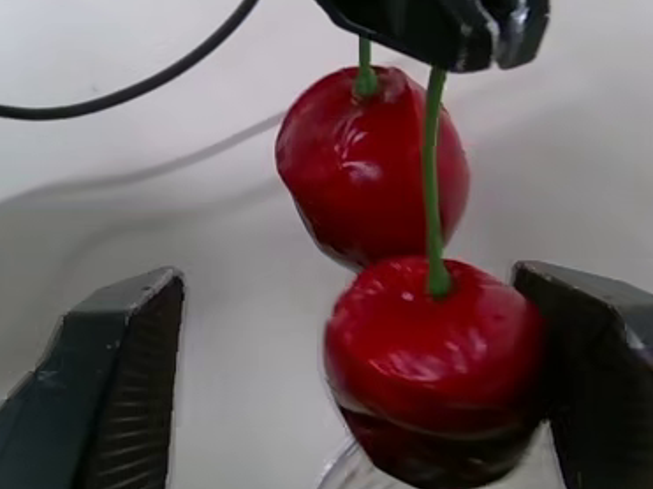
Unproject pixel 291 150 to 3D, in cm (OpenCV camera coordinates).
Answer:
(-0.5, -1.3, 10.0)

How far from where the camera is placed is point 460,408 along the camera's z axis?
0.245ft

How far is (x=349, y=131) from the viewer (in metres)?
0.092

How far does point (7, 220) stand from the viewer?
307 mm

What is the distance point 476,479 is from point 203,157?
0.802 feet

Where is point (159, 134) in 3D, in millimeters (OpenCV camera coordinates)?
(-78, -51, 316)

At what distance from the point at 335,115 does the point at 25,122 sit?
0.286 meters

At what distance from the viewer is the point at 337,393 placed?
88 mm

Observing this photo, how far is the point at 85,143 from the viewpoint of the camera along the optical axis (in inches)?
12.63

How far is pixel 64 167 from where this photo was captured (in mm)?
316

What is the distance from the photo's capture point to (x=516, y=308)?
0.278 feet

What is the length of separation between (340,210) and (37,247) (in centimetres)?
24.1

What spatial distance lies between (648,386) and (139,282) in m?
0.070

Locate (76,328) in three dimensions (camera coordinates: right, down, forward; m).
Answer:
(-0.027, 0.009, 0.072)

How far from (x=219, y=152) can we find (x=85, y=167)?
0.064 metres

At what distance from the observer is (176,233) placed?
11.33 inches

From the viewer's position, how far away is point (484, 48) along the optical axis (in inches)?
2.40

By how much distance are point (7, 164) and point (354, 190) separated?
0.282 meters

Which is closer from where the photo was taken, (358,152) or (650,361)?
(650,361)
